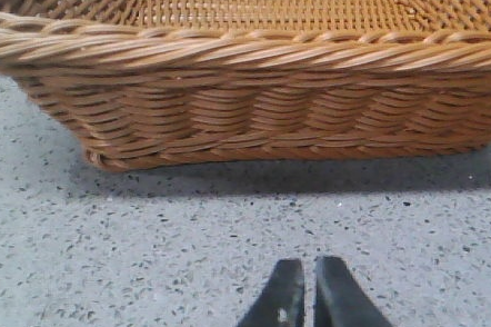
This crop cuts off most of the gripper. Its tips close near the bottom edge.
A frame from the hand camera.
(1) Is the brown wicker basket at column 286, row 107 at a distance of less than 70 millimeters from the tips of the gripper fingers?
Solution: no
